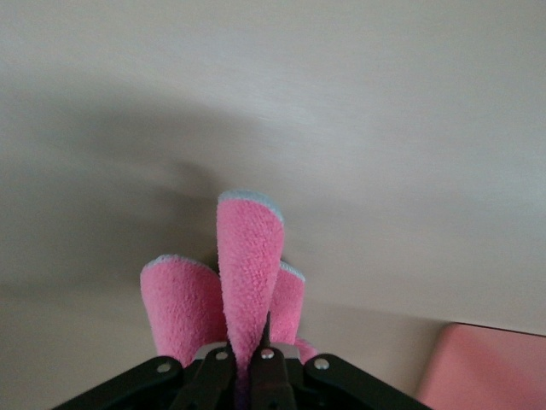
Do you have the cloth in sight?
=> Yes.
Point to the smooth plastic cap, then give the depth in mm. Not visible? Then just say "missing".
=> missing
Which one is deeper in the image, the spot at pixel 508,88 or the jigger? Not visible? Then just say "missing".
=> missing
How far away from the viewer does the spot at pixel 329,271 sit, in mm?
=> 266 mm or so.
